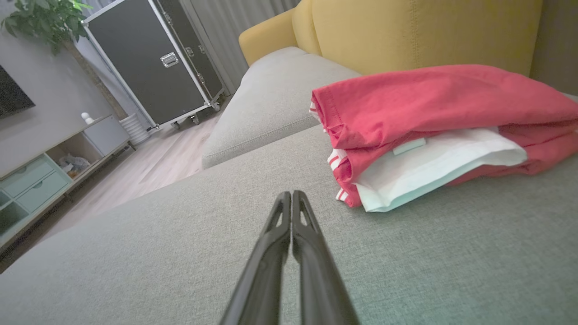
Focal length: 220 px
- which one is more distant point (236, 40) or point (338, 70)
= point (236, 40)
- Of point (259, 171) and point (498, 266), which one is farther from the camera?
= point (259, 171)
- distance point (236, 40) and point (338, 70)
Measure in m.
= 2.997
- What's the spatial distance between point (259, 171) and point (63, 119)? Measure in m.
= 3.205
